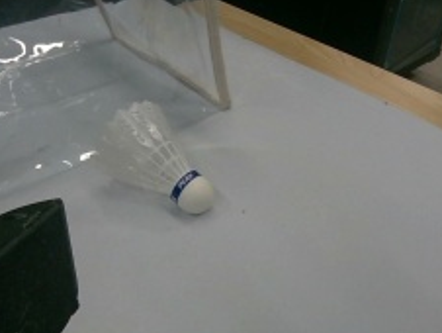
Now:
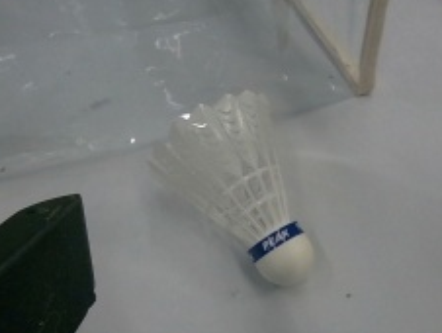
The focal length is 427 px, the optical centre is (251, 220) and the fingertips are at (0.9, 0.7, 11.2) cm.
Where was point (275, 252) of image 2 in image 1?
[187, 189]
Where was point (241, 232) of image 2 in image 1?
[163, 184]
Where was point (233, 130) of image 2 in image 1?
[142, 121]
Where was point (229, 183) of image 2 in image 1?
[147, 152]
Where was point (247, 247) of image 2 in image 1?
[169, 194]
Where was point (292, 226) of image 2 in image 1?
[194, 172]
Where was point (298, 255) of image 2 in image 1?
[202, 189]
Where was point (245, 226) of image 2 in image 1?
[164, 178]
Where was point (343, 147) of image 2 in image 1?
[221, 139]
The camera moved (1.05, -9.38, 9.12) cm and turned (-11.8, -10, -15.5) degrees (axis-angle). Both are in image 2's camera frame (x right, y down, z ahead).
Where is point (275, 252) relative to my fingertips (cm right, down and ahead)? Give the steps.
Match in image 1: (187, 189)
Lens distortion: small
With the camera's turn undone = (187, 189) rotated by (11.8, 10, 15.5) degrees = (283, 93)
Shift in y = 93 - 252 = -159 px
Pixels from centre = 93 - 220 = -127 px
Depth = (focal length × move down - pixels from centre × move ahead) / shift = (427 × (-9.38) - (-127) × 9.12) / (-159) = (-4005.26 - (-1158.24)) / (-159) = -2847.02 / (-159) = 17.9 cm
Right of the camera = (x - centre x) × depth / focal length = (275 - 251) × 17.9 / 427 = 1.0 cm
Down from the camera = (y - centre y) × depth / focal length = (252 - 220) × 17.9 / 427 = 1.3 cm
Offset = (right, down, depth) - fingertips = (1.0, 1.3, 17.9) - (0.9, 0.7, 11.2) = (0.1, 0.6, 6.7) cm
Between the fingers? no
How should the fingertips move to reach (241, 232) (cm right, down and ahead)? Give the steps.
Match in image 1: (163, 184)
Lens distortion: small
With the camera's turn undone = (163, 184) rotated by (11.8, 10, 15.5) degrees = (261, 82)
Shift in y = 82 - 232 = -150 px
Pixels from centre = 82 - 220 = -138 px
Depth = (focal length × move down - pixels from centre × move ahead) / shift = (427 × (-9.38) - (-138) × 9.12) / (-150) = (-4005.26 - (-1258.56)) / (-150) = -2746.7 / (-150) = 18.3 cm
Right of the camera = (x - centre x) × depth / focal length = (241 - 251) × 18.3 / 427 = -0.4 cm
Down from the camera = (y - centre y) × depth / focal length = (232 - 220) × 18.3 / 427 = 0.5 cm
Offset = (right, down, depth) - fingertips = (-0.4, 0.5, 18.3) - (0.9, 0.7, 11.2) = (-1.3, -0.2, 7.1) cm
Between the fingers? no
